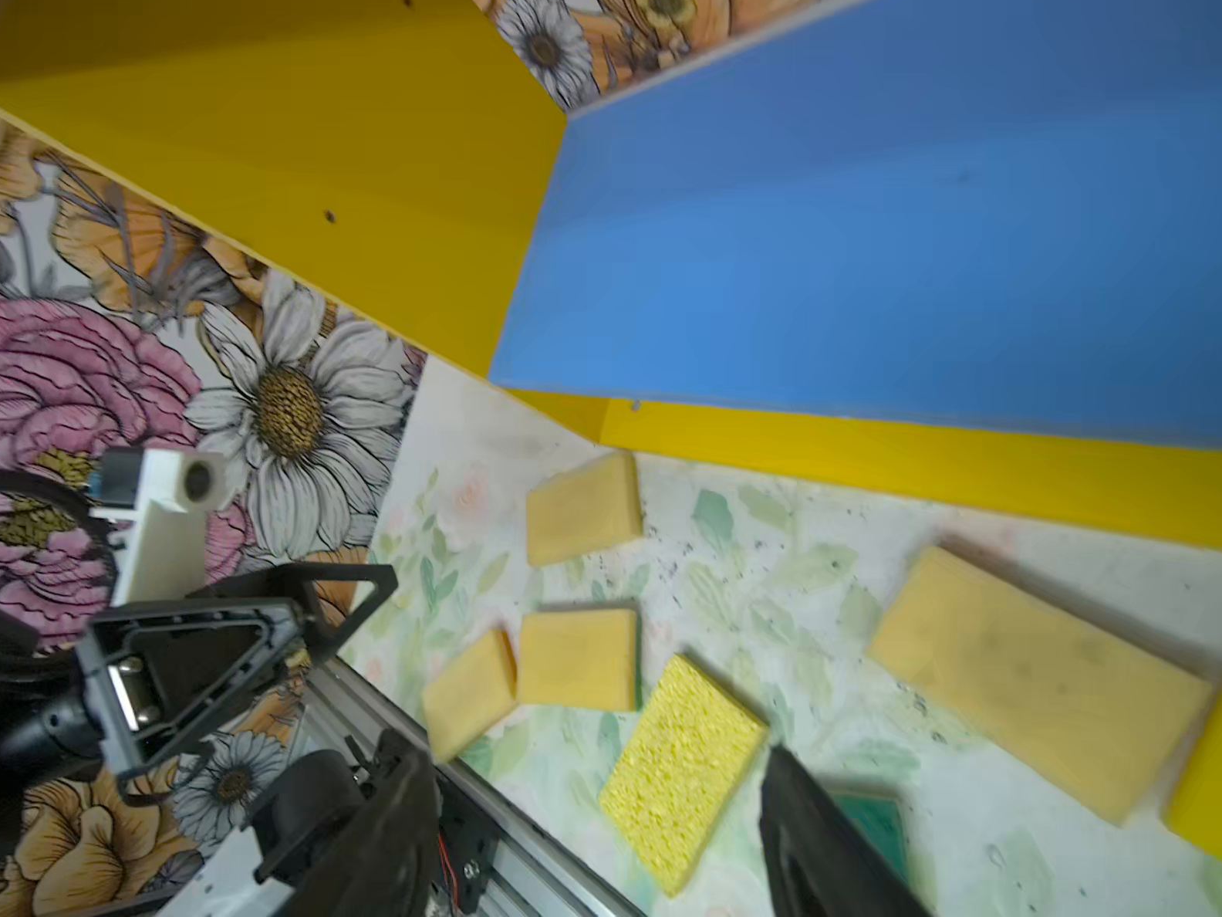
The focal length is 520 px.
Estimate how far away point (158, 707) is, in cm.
22.1
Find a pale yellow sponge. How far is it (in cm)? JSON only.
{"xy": [697, 741], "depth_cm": 34.6}
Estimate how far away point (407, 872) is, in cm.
7.7
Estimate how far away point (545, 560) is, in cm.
46.7
